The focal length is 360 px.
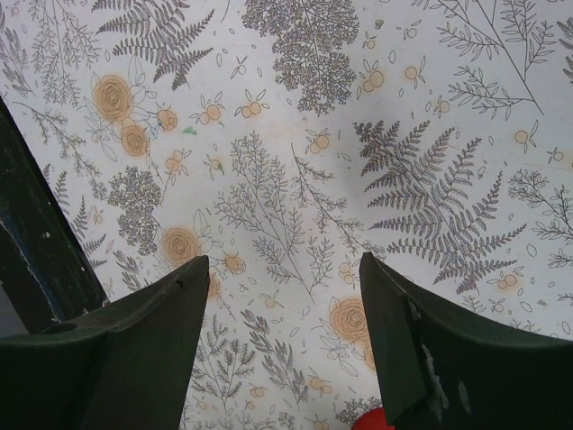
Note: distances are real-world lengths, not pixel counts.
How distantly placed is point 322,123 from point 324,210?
6.9 cm

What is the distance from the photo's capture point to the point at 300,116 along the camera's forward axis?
0.914ft

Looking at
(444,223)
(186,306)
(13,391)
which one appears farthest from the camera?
(444,223)

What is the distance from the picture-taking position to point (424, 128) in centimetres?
25.8

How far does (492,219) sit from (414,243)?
0.058 metres

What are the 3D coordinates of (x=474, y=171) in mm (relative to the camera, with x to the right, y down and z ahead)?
(137, -31, 256)

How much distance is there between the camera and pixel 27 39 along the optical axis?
32.4 cm

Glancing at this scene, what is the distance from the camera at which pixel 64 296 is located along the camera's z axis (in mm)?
386

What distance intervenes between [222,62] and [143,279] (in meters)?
0.218

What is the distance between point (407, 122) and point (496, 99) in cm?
6.0

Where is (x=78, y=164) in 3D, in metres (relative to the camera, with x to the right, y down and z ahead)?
(-0.200, -0.049, 0.340)

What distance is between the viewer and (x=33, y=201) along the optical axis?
368 millimetres

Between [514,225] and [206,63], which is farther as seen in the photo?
[206,63]

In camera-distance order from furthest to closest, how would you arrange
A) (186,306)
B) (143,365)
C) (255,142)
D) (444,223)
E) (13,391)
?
(255,142), (444,223), (186,306), (143,365), (13,391)

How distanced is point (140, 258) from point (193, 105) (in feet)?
0.517

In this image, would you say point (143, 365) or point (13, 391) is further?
point (143, 365)

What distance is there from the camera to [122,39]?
0.988ft

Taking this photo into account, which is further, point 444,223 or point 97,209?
point 97,209

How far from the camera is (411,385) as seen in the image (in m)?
0.088

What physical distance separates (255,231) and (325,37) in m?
0.163

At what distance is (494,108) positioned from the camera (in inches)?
9.61

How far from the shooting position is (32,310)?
398 mm

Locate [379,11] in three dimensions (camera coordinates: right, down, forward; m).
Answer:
(0.066, -0.144, 0.249)
